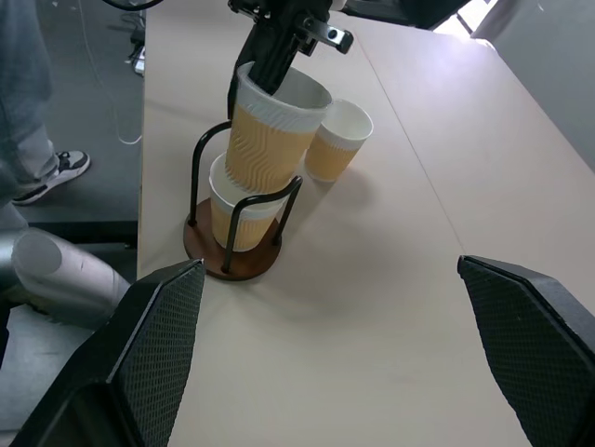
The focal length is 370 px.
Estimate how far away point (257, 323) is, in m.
0.342
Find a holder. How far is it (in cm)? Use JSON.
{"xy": [253, 263], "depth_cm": 36.7}
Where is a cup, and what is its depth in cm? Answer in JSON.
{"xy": [346, 128], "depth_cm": 44.7}
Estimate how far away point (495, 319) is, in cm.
8.6
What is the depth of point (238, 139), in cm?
27.2
